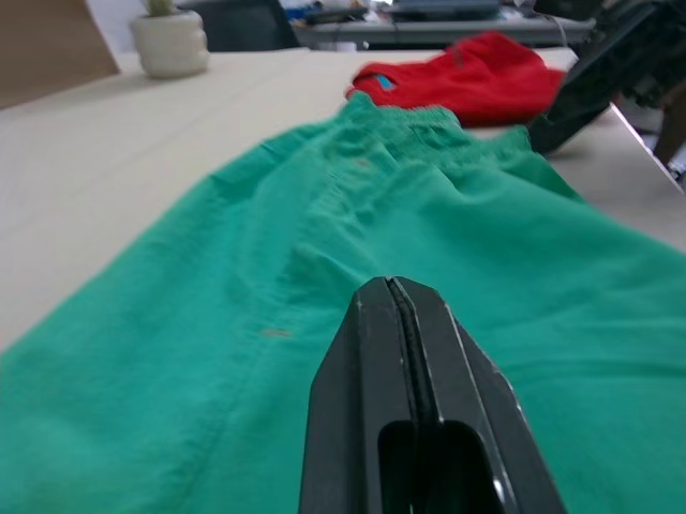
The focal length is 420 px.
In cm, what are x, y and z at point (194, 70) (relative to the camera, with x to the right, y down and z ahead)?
(-22.8, -29.0, 64.8)

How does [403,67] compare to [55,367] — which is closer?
[55,367]

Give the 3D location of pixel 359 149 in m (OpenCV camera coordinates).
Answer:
(0.012, -0.072, 0.281)

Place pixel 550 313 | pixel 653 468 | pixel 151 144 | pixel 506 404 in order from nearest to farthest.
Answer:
pixel 506 404
pixel 653 468
pixel 550 313
pixel 151 144

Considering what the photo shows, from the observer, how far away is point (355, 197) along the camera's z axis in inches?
8.55

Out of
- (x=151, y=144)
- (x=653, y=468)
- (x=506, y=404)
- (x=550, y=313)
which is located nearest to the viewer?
(x=506, y=404)

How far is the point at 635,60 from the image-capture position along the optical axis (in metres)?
0.208

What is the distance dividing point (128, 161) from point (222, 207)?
18.7 cm

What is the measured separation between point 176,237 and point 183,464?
11.0 centimetres

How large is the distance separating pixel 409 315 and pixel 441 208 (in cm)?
13.1

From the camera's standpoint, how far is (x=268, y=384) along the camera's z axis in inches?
4.94

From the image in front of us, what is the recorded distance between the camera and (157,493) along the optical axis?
10.0 centimetres

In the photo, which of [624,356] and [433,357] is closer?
[433,357]

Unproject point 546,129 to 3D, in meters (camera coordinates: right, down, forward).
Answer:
(0.129, -0.082, 0.265)

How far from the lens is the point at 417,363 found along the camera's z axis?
0.065 metres

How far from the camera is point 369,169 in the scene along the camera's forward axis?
0.242 meters

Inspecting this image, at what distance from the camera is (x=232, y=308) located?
158mm

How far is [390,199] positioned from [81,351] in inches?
5.79

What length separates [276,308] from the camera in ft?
0.509

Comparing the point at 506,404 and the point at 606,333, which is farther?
the point at 606,333

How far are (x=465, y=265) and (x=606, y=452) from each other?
0.268 feet

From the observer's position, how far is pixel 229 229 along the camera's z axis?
206 mm
